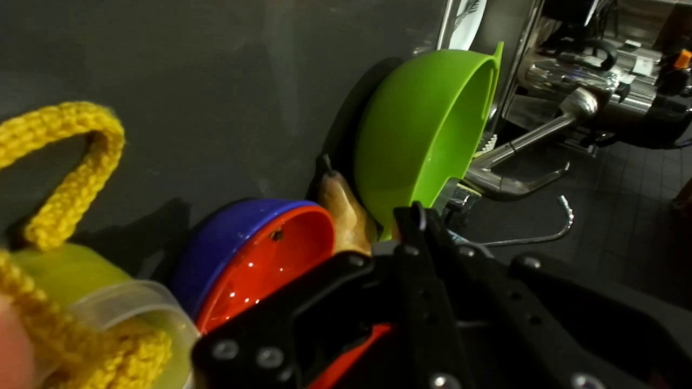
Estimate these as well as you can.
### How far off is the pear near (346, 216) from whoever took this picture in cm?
about 34 cm

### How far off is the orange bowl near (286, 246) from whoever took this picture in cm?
about 32 cm

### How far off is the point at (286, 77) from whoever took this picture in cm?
about 27 cm

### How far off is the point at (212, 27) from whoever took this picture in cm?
about 20 cm

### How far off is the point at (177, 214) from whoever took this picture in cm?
about 24 cm

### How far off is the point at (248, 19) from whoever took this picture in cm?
about 22 cm

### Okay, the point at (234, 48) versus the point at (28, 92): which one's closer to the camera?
the point at (28, 92)

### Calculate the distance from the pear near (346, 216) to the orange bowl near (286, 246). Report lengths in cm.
about 6 cm

